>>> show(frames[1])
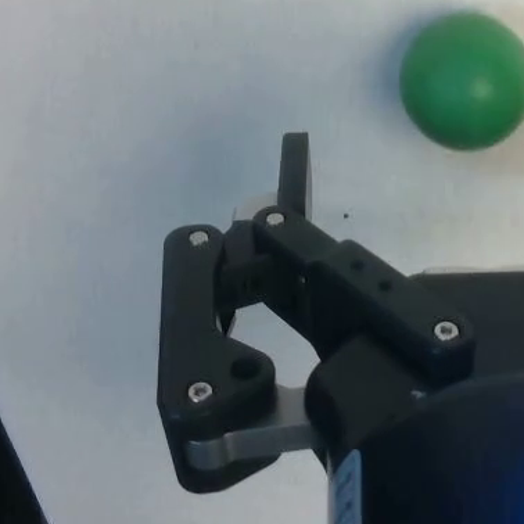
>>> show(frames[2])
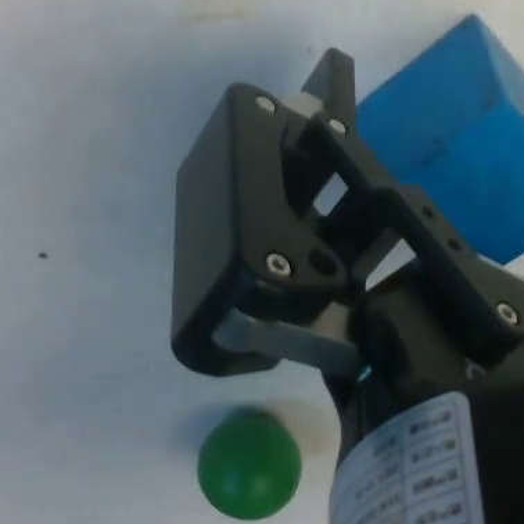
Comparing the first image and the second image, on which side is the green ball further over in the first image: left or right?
right
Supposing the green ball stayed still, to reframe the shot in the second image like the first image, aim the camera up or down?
down
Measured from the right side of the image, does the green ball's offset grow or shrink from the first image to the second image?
grow
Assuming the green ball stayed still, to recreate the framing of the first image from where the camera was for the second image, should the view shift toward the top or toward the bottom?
toward the bottom
